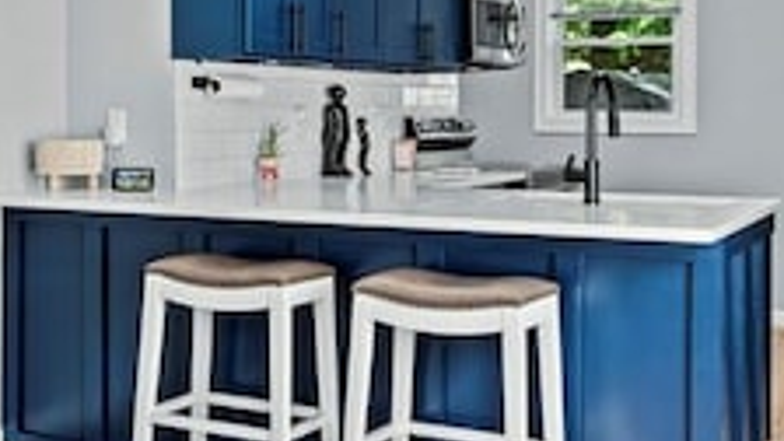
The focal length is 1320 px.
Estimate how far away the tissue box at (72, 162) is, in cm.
457.6
